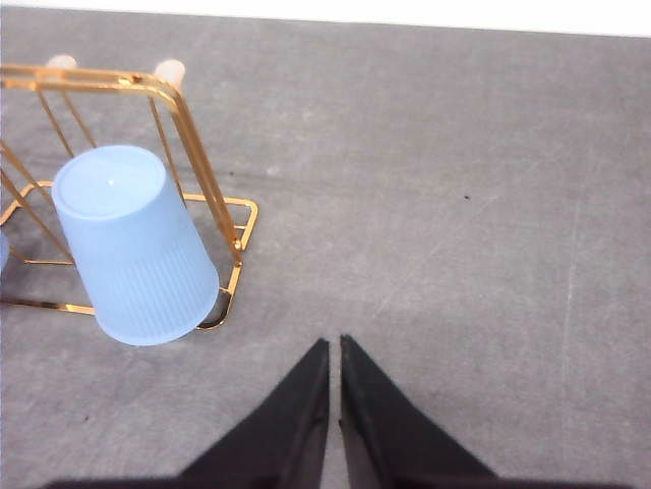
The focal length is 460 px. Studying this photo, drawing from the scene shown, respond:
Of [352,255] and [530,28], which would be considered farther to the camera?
[530,28]

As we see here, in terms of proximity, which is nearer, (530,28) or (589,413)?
(589,413)

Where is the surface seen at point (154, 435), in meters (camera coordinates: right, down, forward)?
(-0.120, 0.128, 0.308)

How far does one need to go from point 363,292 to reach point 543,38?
1.397 feet

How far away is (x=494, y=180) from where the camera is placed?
0.433 m

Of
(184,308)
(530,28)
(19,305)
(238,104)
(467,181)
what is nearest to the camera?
(184,308)

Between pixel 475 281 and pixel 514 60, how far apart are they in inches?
12.50

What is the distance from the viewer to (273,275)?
1.244ft

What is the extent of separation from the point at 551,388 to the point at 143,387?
28.3cm

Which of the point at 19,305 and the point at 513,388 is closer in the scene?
the point at 513,388

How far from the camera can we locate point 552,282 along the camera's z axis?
36.5 centimetres

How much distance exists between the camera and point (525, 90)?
0.511 m

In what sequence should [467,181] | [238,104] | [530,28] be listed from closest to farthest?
[467,181]
[238,104]
[530,28]

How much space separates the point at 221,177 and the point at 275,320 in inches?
6.62

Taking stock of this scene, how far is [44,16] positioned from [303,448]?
790 millimetres

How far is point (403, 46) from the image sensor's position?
0.571m

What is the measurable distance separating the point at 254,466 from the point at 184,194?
39.9 cm

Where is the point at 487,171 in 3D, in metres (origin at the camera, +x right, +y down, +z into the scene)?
(0.146, -0.068, 0.440)

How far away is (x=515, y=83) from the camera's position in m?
0.518

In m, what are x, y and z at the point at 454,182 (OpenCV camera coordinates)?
(0.113, -0.057, 0.433)

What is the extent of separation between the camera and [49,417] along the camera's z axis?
31.8 centimetres

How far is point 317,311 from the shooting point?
358 mm

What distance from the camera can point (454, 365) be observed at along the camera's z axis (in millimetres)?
328
